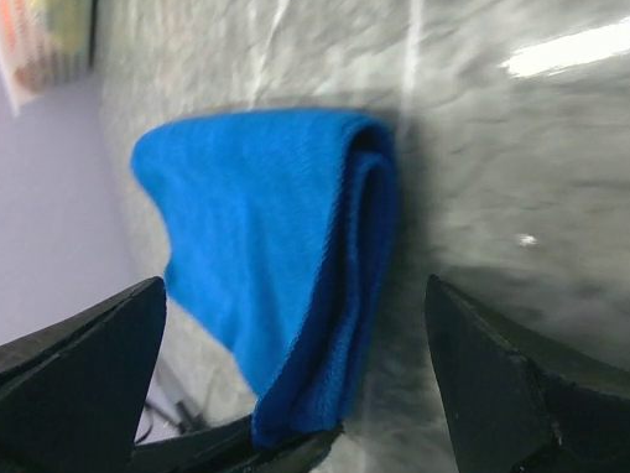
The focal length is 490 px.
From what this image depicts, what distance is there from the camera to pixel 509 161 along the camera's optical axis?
0.116 meters

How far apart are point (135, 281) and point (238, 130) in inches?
26.17

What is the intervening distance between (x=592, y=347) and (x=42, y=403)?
112 mm

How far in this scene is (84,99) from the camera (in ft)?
2.465

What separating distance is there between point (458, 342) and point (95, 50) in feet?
2.061

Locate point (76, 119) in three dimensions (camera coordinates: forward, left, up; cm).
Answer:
(74.8, 37.2, 18.2)

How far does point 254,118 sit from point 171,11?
156 mm

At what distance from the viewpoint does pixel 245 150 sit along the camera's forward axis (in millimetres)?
206

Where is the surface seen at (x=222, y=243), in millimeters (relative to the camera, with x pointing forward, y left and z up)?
(280, 53, -4)

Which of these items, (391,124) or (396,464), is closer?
(391,124)

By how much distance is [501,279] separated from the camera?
127mm

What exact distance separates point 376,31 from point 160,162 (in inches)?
8.36

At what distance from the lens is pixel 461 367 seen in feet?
0.376

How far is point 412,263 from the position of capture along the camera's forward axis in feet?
0.518

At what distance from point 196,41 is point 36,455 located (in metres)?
0.253

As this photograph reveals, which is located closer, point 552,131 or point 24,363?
point 24,363

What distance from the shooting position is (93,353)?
0.329ft

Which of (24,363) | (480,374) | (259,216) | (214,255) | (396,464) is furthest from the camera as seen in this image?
(214,255)

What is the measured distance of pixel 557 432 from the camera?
0.229 ft

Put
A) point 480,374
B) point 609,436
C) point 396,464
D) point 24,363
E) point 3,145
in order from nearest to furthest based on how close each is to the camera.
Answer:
1. point 609,436
2. point 24,363
3. point 480,374
4. point 396,464
5. point 3,145

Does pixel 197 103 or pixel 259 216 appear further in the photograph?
pixel 197 103

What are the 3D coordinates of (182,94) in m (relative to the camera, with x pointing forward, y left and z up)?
(0.329, 0.090, 0.097)

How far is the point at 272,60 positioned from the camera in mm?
206
